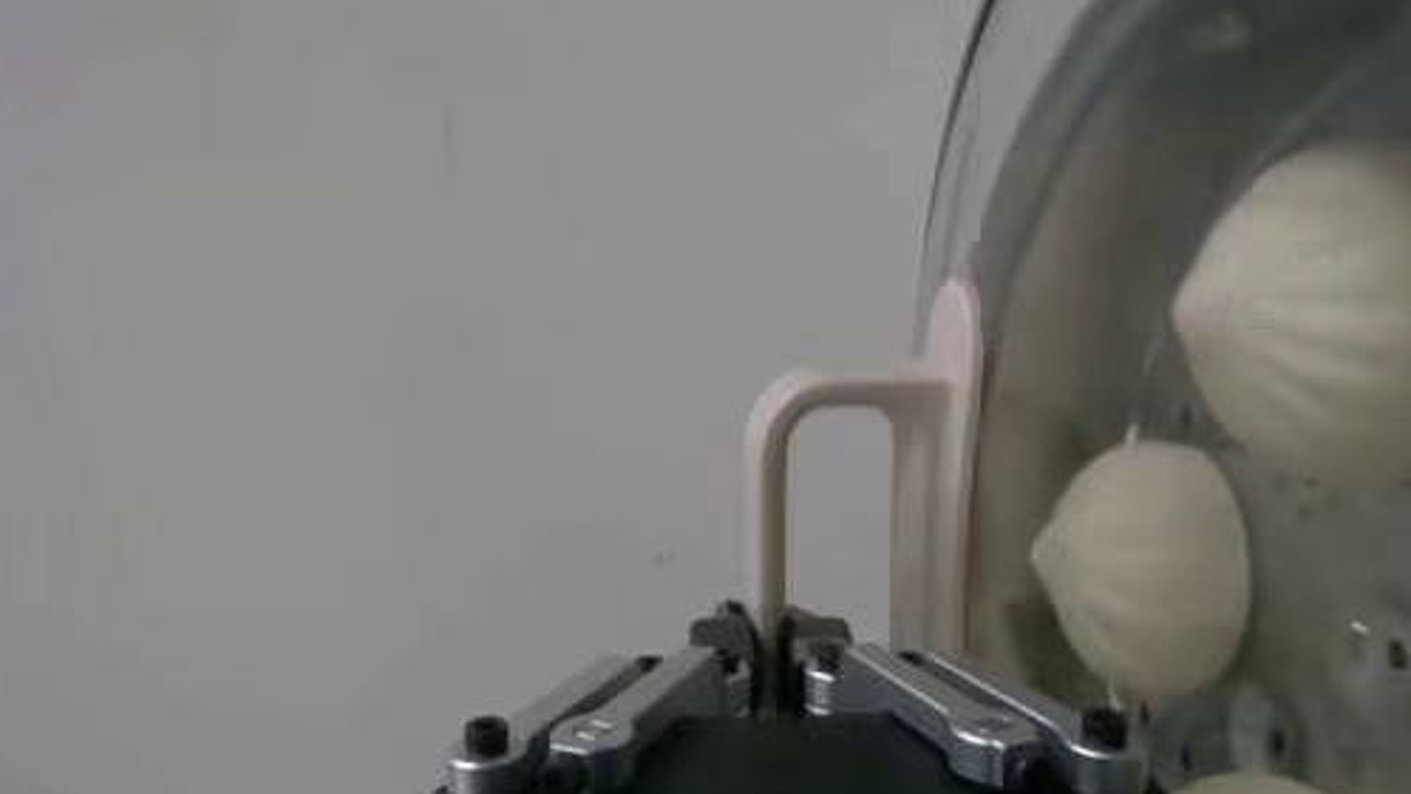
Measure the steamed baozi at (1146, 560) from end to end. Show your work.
Real size ≈ 7.4 cm
Endpoints: (1099, 460), (1204, 683)
Size in the image = √((1204 − 1099)² + (683 − 460)²) = 246 px
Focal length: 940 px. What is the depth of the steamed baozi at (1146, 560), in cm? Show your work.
Depth = focal length × real size / size in the image = 940 × 7.4 / 246 = 28.3 cm
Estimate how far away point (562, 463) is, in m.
0.525
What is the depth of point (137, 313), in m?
0.518
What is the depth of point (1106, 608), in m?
0.284
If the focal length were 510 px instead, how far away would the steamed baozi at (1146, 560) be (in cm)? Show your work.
Depth = focal length × real size / size in the image = 510 × 7.4 / 246 = 15.3 cm
